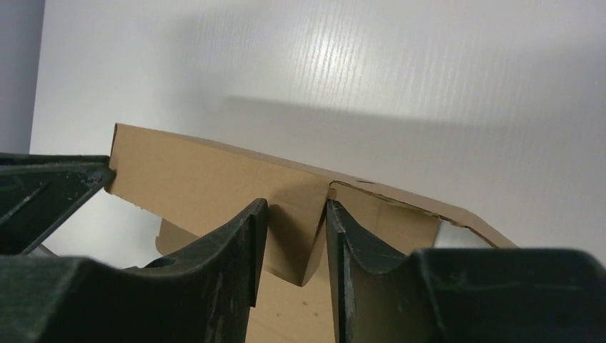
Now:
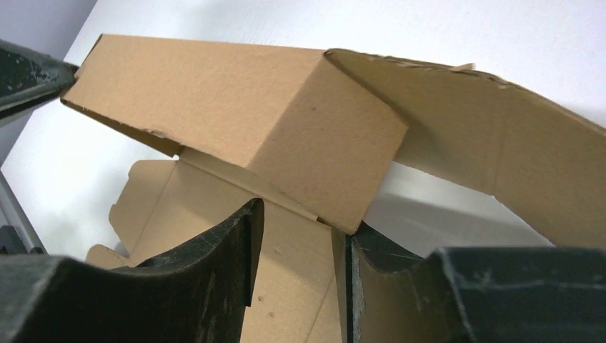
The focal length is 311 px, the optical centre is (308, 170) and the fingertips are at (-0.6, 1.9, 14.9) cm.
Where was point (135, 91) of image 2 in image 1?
[177, 195]
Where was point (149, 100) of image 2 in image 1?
[193, 207]
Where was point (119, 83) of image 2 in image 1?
[158, 185]
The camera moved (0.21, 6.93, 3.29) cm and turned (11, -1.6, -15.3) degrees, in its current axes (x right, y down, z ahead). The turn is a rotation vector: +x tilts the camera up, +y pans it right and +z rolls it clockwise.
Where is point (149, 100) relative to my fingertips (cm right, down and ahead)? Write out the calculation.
Match in image 1: (193, 207)
Lens distortion: small
With the camera's turn undone = (193, 207) rotated by (-11, 1.6, 15.3) degrees = (185, 236)
Disparity in y = 236 - 100 = 136 px
Pixels from centre = 236 - 170 = 66 px
Depth = (focal length · move down - pixels from centre · move ahead) / disparity = (311 · 6.93 - 66 · 3.29) / 136 = (2155.23 - 217.14) / 136 = 1938.09 / 136 = 14.3 cm
Right of the camera = (x - centre x) · depth / focal length = (149 - 308) · 14.3 / 311 = -7.3 cm
Down from the camera = (y - centre y) · depth / focal length = (100 - 170) · 14.3 / 311 = -3.2 cm
Offset = (right, down, depth) - fingertips = (-7.3, -3.2, 14.3) - (-0.6, 1.9, 14.9) = (-6.7, -5.1, -0.6) cm
Between the fingers? no
